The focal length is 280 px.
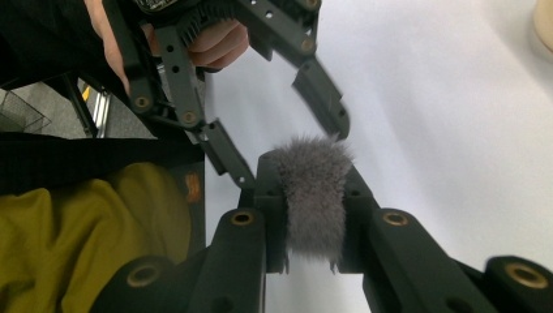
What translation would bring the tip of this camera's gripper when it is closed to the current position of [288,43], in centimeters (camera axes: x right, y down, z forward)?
(-0.3, -6.0, 2.4)

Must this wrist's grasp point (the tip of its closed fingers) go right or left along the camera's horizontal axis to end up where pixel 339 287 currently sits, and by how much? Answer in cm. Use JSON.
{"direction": "right", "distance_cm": 3.6}

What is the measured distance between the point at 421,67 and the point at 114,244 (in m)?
0.355

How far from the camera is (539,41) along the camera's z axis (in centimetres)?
23.6

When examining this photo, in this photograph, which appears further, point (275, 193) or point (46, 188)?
point (46, 188)

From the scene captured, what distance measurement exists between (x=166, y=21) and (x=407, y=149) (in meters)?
0.192

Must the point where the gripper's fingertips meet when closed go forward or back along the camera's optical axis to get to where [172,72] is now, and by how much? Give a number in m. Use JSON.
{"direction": "forward", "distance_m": 0.020}

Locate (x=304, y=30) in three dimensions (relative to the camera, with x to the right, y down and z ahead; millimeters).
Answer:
(15, -64, 145)

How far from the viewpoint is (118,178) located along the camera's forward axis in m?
0.374

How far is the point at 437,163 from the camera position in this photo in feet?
0.706

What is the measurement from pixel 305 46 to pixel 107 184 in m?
0.325

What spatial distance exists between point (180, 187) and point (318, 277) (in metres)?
0.252

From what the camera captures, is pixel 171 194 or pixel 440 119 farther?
pixel 171 194

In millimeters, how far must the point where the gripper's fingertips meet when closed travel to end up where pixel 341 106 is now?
37

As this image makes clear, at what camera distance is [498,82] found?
23.0 centimetres

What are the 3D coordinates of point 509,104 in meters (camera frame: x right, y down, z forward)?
(0.183, -0.040, 0.220)

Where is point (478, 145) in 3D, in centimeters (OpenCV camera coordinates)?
(15.3, -0.8, 21.3)

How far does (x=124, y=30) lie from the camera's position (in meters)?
0.132

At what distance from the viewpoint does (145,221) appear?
33.4 cm

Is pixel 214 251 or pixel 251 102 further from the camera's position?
pixel 251 102

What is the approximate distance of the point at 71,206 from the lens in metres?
0.320

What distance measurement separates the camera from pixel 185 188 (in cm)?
38.7

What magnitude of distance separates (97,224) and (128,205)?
3.8cm

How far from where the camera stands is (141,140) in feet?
1.430

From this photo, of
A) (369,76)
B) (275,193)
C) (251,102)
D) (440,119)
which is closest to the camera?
(275,193)

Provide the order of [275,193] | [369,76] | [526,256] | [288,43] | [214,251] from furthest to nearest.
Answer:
[369,76] > [526,256] > [288,43] > [275,193] > [214,251]

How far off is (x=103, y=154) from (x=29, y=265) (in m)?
0.142
